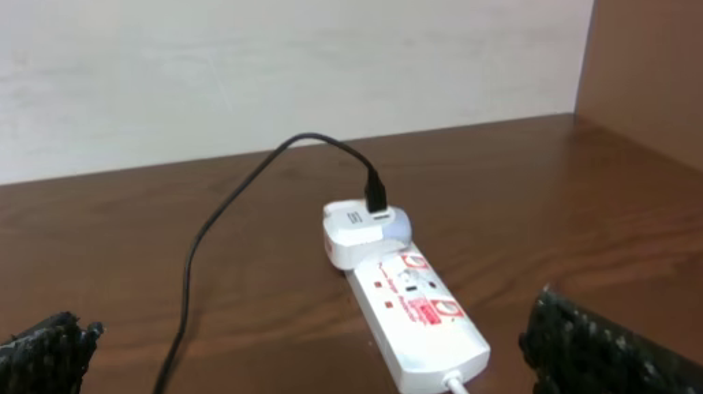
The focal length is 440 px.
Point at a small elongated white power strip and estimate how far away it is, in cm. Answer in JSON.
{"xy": [433, 344], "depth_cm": 28.2}
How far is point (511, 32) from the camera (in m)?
0.609
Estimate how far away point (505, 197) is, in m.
0.482
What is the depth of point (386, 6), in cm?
56.7
